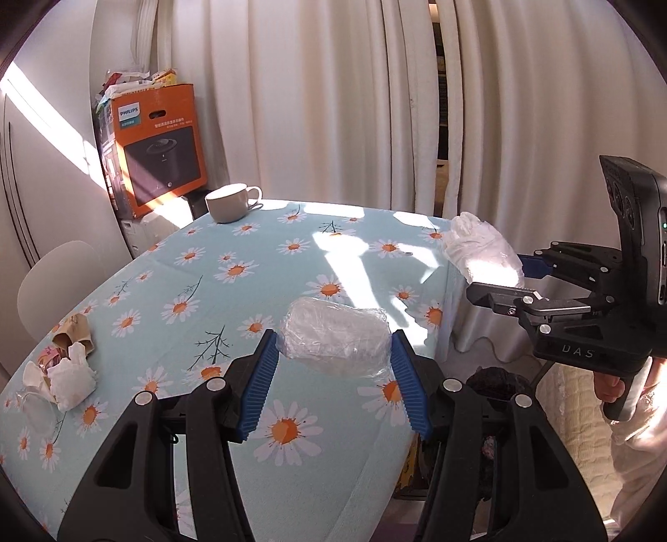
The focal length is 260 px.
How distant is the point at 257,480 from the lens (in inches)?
5.41

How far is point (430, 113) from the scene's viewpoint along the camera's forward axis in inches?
24.77

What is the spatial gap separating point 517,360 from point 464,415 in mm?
1249

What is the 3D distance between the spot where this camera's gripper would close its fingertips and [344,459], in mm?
107

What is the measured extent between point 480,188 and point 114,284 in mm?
964

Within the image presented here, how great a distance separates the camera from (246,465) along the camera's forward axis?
147 mm

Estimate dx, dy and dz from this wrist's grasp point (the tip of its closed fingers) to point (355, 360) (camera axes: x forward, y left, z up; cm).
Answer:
(-2.0, -1.0, -0.5)

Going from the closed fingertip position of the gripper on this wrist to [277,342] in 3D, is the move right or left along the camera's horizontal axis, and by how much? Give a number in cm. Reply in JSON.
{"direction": "left", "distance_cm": 2.5}

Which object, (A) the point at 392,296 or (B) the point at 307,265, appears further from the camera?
(B) the point at 307,265

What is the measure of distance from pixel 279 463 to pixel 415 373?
0.476 ft

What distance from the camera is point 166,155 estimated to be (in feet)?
2.802

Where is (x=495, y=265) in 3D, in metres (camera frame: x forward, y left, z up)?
(0.153, -0.113, 0.004)

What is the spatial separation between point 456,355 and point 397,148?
0.893 m

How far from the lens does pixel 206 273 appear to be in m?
0.377

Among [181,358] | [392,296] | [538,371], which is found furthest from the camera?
[538,371]

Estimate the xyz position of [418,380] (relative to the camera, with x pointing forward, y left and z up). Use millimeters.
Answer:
(79, -29, -37)

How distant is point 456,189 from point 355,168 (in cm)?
36.1

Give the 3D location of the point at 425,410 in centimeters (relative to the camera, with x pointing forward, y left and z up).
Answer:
(6.7, -2.9, -4.2)

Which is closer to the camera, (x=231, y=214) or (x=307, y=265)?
(x=307, y=265)

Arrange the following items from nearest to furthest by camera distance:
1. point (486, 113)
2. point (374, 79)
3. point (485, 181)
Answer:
point (486, 113) → point (374, 79) → point (485, 181)

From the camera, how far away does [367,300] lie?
301 millimetres

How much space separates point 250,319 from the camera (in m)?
0.287

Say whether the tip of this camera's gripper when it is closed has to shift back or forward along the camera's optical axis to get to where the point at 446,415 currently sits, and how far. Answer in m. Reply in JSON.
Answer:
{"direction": "back", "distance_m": 0.067}

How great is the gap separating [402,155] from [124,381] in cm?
82.6

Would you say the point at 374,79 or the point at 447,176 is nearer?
the point at 374,79

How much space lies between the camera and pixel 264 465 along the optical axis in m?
0.148

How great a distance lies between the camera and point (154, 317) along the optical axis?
0.293 metres
